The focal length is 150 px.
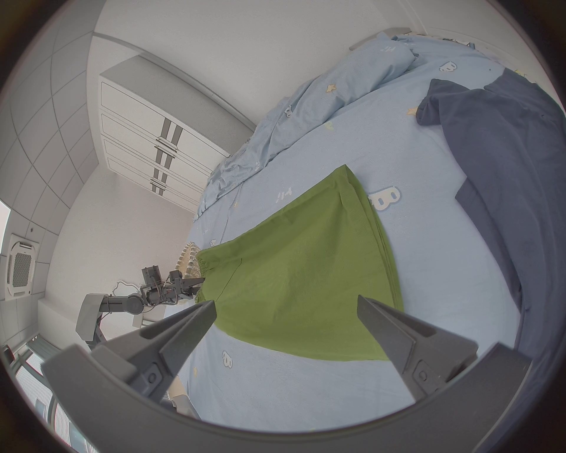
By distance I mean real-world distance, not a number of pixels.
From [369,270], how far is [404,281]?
0.138 feet

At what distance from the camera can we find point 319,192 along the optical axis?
234mm

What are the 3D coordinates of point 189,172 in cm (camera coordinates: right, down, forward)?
(-100.6, -59.7, 145.7)

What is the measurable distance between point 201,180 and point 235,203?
4.203 ft

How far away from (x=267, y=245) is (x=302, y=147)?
30.0cm

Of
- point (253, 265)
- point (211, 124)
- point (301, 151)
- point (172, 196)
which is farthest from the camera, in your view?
point (172, 196)

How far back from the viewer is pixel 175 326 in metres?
0.054

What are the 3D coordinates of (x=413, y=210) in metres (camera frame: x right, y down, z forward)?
(0.162, -0.021, 0.153)

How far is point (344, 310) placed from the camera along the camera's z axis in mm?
143

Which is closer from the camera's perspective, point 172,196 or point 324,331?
point 324,331

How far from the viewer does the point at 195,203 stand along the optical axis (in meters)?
2.049

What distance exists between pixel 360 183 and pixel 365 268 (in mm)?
125

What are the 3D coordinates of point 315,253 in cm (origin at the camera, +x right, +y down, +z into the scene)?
(4.6, 3.7, 21.1)

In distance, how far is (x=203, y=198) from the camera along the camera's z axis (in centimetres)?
98.3

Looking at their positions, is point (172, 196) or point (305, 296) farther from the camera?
point (172, 196)

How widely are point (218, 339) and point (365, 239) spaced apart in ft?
1.324

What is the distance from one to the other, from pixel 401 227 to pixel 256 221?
0.339m

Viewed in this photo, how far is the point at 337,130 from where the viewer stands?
32.4 cm

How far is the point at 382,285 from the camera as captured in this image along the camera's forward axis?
5.60 inches

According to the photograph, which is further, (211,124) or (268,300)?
(211,124)

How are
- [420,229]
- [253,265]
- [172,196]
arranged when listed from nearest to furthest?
[420,229], [253,265], [172,196]

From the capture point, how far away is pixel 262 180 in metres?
0.512

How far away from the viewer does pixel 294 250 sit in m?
0.230
